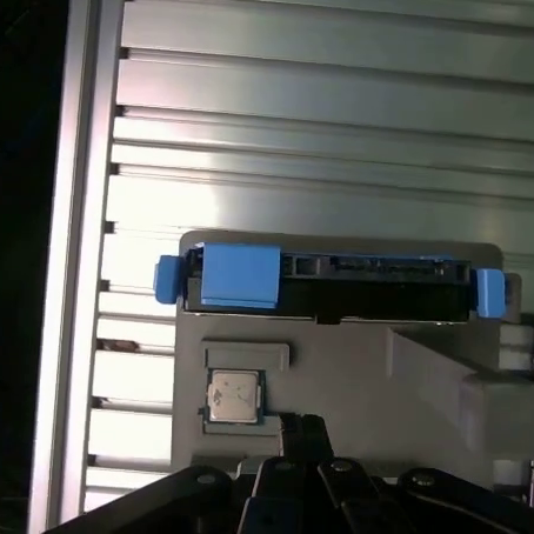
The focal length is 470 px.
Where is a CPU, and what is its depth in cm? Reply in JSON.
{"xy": [237, 396], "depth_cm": 30.0}
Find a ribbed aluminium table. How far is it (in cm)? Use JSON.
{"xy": [359, 111], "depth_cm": 31.9}
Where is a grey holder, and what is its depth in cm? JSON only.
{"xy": [359, 376], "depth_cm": 31.1}
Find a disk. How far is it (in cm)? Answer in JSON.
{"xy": [373, 285], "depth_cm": 16.3}
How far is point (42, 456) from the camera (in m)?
0.31
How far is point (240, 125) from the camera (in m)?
0.32
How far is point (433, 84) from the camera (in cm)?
32.0
